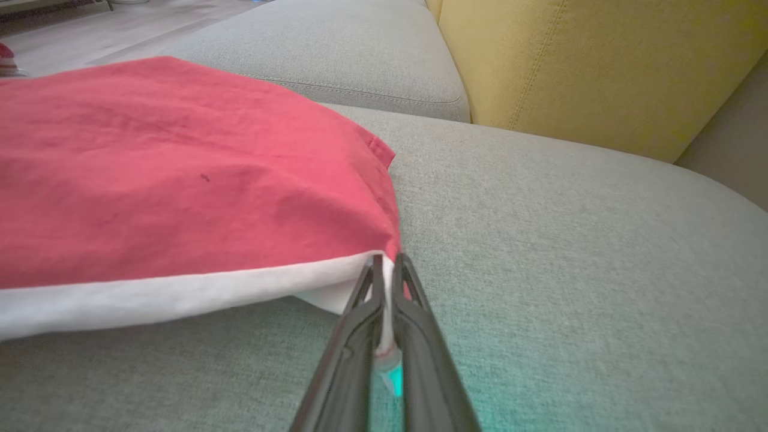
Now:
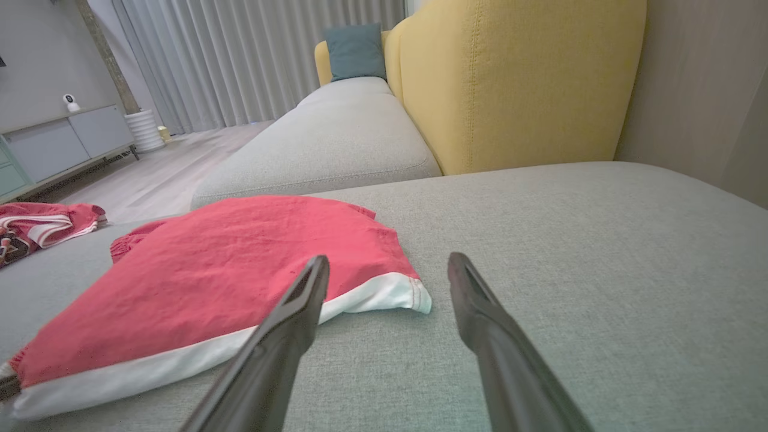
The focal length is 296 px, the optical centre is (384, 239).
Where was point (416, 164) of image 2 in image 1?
[447, 100]
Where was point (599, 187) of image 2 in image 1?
[693, 204]
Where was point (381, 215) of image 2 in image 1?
[403, 161]
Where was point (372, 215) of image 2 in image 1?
[388, 157]
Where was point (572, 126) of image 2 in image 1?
[654, 109]
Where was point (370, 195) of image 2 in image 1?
[388, 125]
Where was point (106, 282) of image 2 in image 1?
out of view
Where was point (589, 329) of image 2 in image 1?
out of view
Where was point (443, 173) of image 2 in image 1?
[473, 121]
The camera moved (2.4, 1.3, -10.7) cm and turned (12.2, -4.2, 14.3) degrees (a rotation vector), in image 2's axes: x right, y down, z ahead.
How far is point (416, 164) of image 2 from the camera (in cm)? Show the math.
Match in image 1: (447, 100)
Lens distortion: small
Corrected for the turn = (447, 100) rotated by (-12.2, 4.2, -14.3) degrees = (437, 156)
Parallax in x = 437 − 416 = 21 px
Pixels from centre = 437 − 384 = 53 px
Depth = (focal length × move right − pixels from centre × move ahead) / parallax = (296 × 2.4 − 53 × (-10.7)) / 21 = (710.4 − (-567.1)) / 21 = 1277.5 / 21 = 60.8 cm
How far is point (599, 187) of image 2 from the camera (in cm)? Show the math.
Match in image 1: (693, 204)
Lens distortion: too large to triangulate
Estimated depth ≈ 33.8 cm
